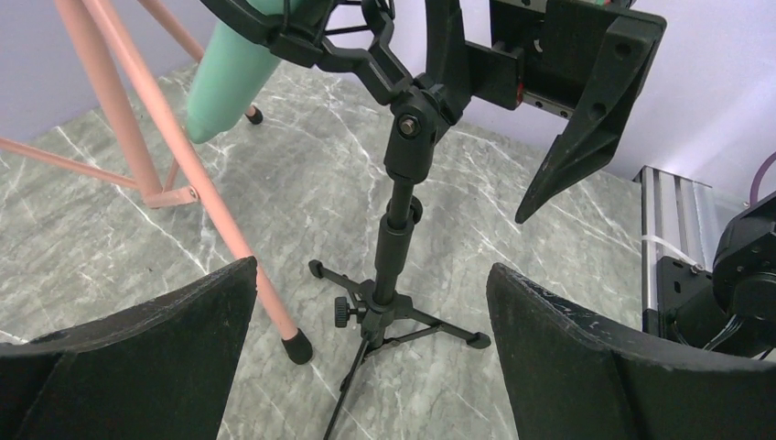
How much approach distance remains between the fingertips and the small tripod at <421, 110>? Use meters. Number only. 0.059
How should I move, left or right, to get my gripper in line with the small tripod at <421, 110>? right
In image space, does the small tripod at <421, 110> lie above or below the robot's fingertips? above
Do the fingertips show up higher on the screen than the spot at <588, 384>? yes
